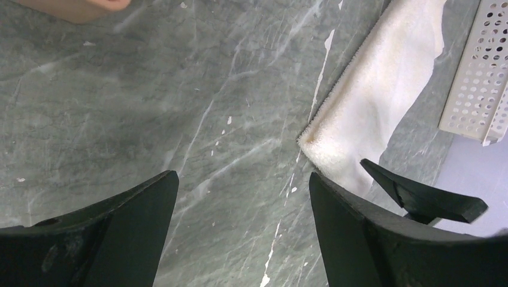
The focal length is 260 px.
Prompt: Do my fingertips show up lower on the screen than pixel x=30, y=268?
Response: No.

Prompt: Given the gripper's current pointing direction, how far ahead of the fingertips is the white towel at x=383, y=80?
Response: About 18.2 centimeters, forward only.

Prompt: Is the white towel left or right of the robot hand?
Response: Hmm, right.

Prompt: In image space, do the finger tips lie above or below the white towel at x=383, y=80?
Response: In the image, the finger tips are below the white towel at x=383, y=80.

